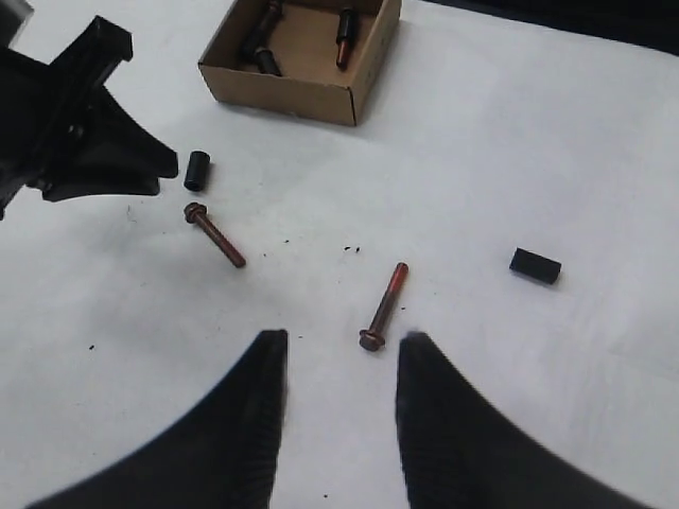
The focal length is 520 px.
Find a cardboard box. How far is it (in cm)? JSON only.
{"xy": [285, 94], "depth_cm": 47.4}
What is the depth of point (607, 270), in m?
0.400
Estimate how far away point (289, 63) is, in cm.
53.4
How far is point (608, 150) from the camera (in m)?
0.448
